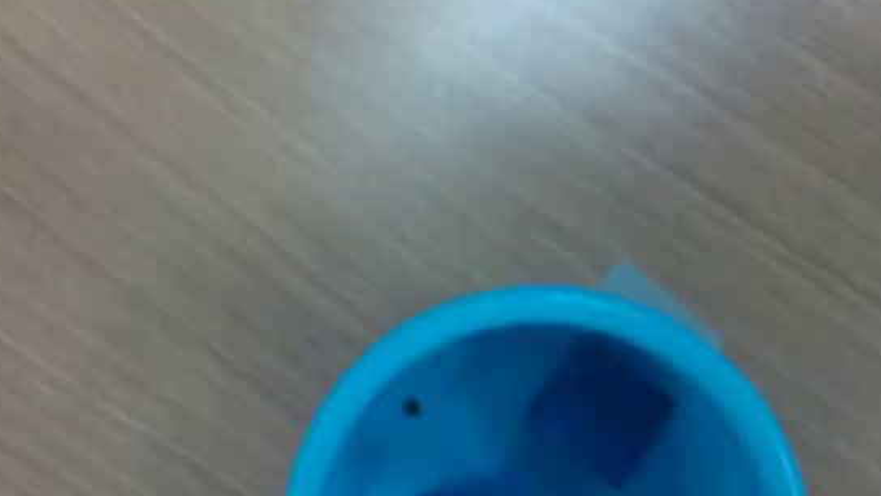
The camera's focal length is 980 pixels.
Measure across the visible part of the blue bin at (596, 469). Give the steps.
Actual size ≈ 9.4 cm
Endpoints: (294, 469), (796, 469)
Size in pixels = 796 - 294 = 502 px
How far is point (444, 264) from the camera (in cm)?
26.2
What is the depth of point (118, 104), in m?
0.268
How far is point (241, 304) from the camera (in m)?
0.266
